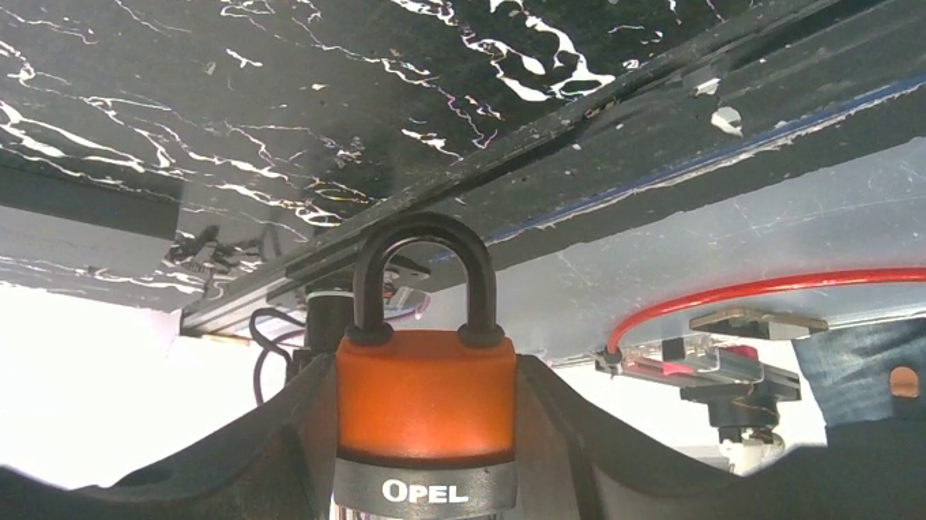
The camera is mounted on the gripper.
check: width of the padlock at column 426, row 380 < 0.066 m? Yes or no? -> yes
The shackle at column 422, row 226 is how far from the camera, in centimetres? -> 13.3
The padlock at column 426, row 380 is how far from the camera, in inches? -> 5.2
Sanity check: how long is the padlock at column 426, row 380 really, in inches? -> 2.8
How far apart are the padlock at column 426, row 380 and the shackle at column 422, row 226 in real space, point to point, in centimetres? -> 3.4
